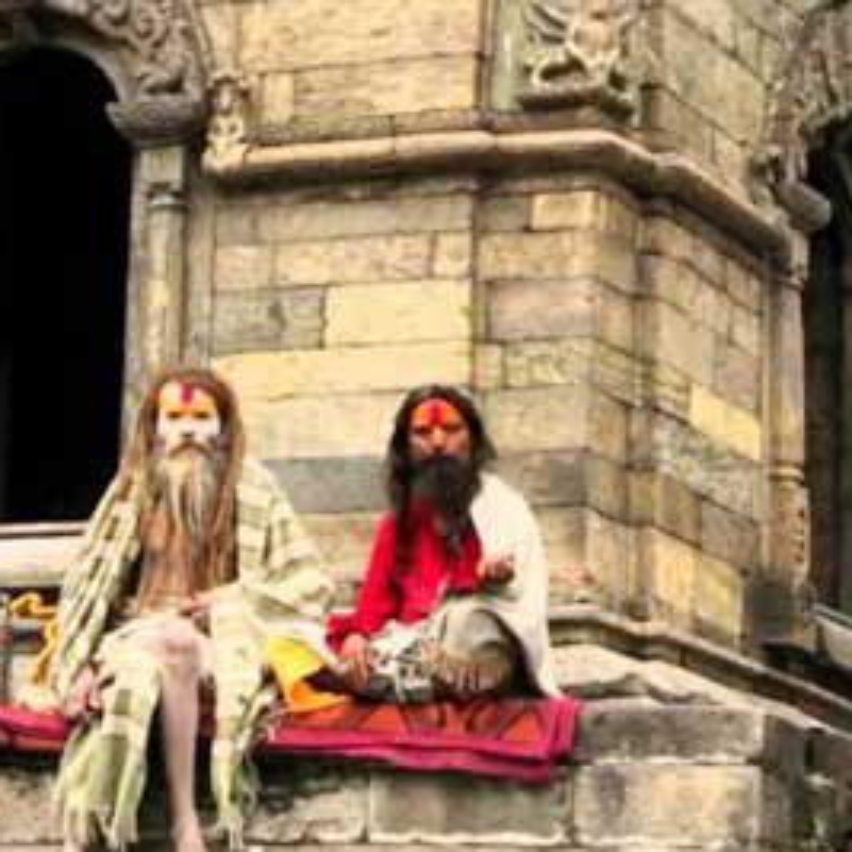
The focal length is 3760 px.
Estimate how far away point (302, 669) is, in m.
12.812
